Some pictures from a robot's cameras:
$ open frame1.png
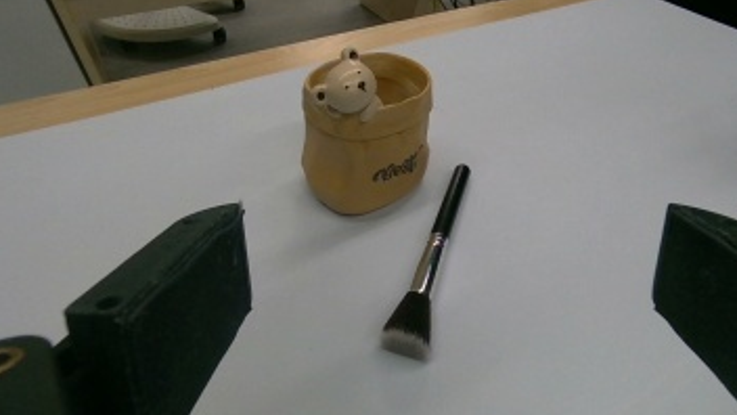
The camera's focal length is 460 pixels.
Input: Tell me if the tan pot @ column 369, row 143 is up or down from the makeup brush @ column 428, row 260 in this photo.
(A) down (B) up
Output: (B) up
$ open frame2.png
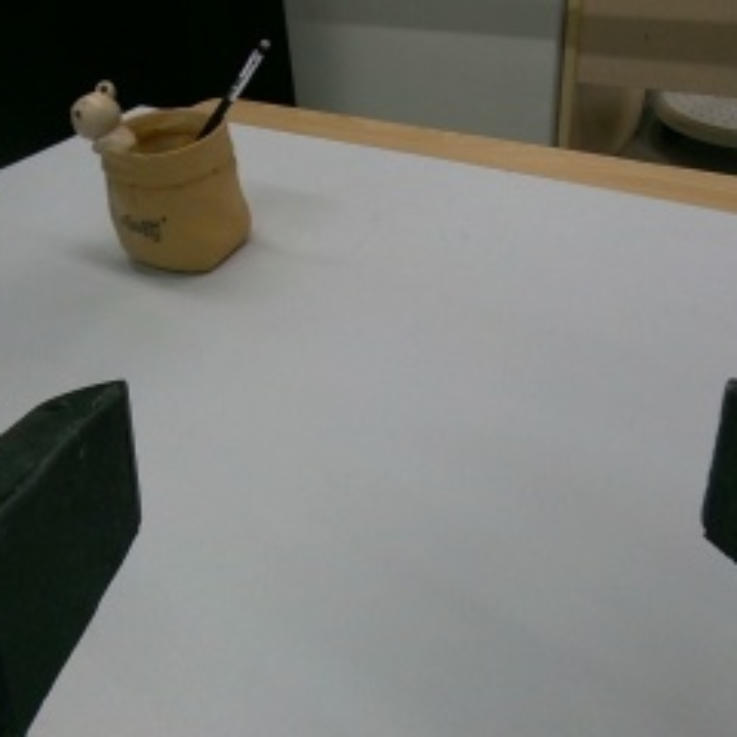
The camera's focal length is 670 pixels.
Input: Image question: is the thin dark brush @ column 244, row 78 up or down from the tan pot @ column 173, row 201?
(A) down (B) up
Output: (B) up
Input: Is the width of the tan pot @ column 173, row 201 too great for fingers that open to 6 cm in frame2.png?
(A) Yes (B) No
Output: (A) Yes
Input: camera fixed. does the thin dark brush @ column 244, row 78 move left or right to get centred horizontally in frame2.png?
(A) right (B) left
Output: (A) right
